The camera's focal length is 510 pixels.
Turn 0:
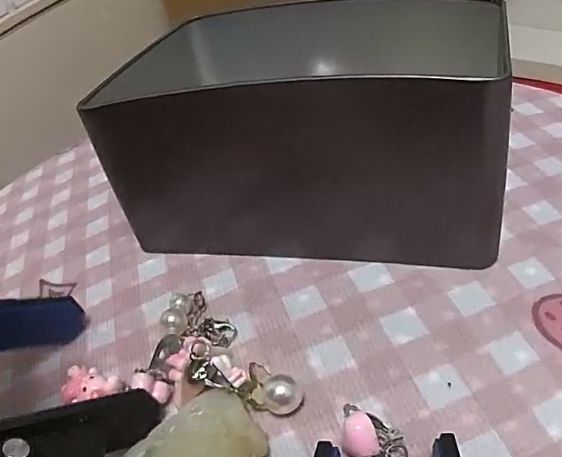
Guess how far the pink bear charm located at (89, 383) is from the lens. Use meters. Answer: It's 0.158 metres away.
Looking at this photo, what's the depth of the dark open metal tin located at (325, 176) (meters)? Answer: I'd estimate 0.159 metres.
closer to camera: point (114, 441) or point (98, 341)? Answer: Looks like point (114, 441).
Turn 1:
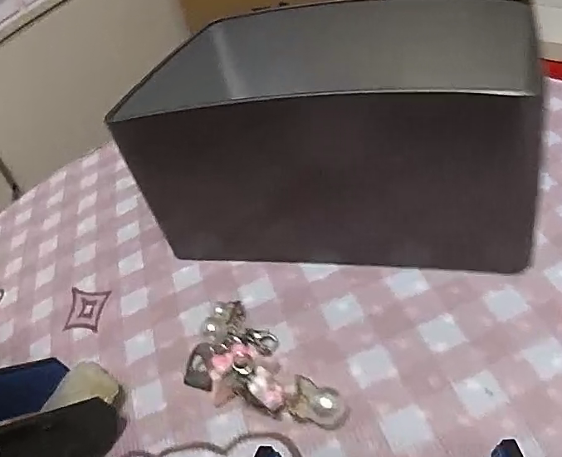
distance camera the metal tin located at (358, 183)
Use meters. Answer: Estimated at 0.157 metres.
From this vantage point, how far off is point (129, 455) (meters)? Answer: It's about 0.150 metres away.
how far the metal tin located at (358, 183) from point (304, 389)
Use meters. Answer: 0.064 metres
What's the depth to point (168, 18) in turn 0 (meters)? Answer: The camera is 0.952 metres from point (168, 18) in turn 0.
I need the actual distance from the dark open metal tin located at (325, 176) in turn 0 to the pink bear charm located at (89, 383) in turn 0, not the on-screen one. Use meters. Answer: Best guess: 0.102 metres.
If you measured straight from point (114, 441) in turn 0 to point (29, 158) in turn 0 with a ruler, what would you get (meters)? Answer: They're about 0.762 metres apart.
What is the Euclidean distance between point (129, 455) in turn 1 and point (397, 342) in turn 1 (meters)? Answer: ~0.095 metres
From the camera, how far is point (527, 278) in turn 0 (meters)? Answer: Maybe 0.155 metres.
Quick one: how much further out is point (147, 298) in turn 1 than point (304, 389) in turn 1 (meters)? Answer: 0.060 metres behind.
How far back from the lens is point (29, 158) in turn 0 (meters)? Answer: I'd estimate 0.772 metres.
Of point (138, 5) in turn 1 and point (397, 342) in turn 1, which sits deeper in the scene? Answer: Looks like point (138, 5) in turn 1.
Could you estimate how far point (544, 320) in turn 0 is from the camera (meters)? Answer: Roughly 0.141 metres.
